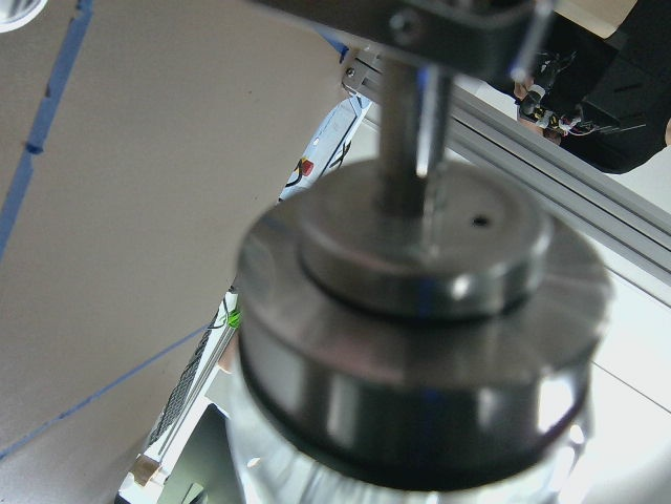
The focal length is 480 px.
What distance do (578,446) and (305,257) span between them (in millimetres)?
125

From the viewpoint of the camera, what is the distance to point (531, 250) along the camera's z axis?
0.455 feet

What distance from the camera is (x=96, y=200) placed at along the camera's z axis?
0.295 m

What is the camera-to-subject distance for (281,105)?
0.461 metres

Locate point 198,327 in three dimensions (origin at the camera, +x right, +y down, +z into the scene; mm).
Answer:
(-187, 104, 657)

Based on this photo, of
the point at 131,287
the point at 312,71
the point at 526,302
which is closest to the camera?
the point at 526,302

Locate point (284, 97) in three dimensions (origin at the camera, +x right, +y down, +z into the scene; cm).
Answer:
(-4.9, -14.3, 45.4)

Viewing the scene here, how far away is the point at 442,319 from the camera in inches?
5.06

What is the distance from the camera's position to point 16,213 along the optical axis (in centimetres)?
24.2

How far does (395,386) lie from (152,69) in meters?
0.235

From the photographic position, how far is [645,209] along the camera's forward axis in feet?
1.650

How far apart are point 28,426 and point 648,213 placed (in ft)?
2.002

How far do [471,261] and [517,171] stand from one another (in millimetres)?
440

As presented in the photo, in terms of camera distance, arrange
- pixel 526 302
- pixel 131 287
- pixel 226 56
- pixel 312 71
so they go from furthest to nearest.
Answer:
pixel 312 71 > pixel 131 287 > pixel 226 56 > pixel 526 302

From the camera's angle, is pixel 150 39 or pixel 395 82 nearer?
pixel 395 82

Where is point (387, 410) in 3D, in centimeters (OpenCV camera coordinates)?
(1.2, 3.9, 12.0)

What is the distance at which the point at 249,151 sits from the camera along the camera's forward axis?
0.458 m

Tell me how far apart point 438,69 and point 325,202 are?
0.052 m

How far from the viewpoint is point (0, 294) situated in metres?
0.267

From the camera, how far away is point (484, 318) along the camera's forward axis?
0.132 metres

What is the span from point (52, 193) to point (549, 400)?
0.254 metres

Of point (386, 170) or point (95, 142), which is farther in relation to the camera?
point (95, 142)

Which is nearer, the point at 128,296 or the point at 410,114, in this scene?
the point at 410,114
